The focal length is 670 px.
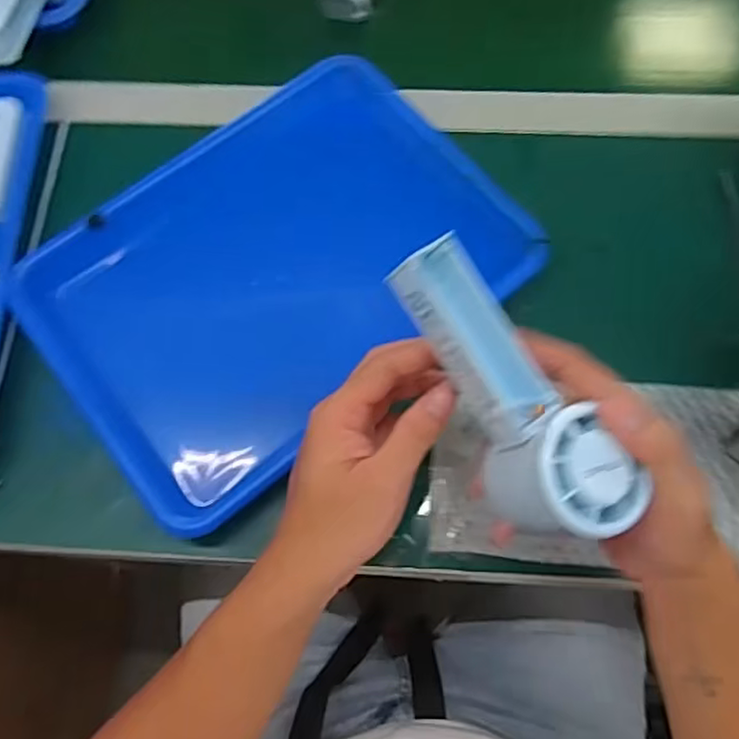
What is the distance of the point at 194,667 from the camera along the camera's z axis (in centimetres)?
33.7

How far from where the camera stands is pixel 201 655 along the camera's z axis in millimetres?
338

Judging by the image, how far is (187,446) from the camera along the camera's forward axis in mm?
473

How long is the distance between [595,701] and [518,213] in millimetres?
385

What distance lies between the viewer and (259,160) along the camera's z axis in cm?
53.0

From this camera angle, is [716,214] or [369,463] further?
[716,214]

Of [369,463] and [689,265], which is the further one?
[689,265]

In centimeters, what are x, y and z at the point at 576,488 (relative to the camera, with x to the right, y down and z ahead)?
(8.7, 5.0, 28.1)

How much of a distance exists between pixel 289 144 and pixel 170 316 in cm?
16.6

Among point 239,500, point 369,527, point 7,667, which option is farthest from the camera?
point 7,667

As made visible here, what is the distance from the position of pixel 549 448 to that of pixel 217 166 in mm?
367

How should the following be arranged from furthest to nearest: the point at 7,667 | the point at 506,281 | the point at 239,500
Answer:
the point at 7,667, the point at 506,281, the point at 239,500

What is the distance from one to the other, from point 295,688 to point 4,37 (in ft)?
1.877

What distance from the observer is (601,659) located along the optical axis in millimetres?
535

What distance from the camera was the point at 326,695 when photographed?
53.1cm

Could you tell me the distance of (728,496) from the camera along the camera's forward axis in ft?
1.453

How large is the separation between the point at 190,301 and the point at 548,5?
576mm

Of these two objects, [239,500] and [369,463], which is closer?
[369,463]

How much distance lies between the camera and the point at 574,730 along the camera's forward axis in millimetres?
523

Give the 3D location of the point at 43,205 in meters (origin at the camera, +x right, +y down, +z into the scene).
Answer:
(-0.259, -0.131, 0.535)

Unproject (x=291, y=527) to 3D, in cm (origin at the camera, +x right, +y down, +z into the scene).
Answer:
(-3.9, 7.9, 33.9)

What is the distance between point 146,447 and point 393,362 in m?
0.211

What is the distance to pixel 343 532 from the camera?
33.0 centimetres
